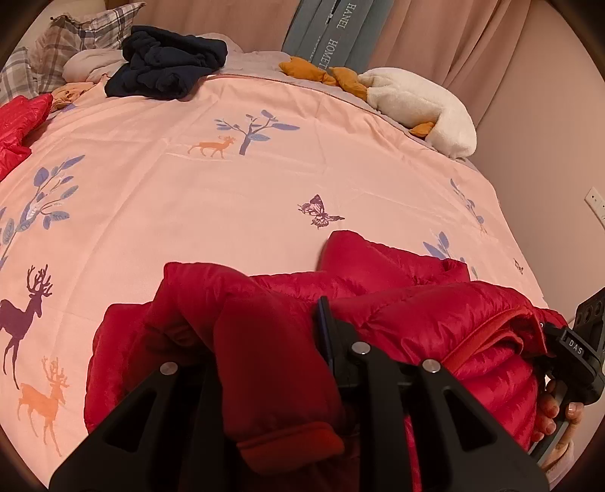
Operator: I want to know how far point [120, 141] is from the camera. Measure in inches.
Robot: It's about 10 inches away.
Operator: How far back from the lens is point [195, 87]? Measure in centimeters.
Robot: Roughly 42 centimeters.
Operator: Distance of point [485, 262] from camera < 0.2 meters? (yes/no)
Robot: no
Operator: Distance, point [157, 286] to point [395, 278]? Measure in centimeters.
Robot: Around 20 centimeters.
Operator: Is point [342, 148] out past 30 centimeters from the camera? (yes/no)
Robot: yes
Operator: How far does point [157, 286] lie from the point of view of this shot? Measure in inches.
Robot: About 6 inches from the camera.
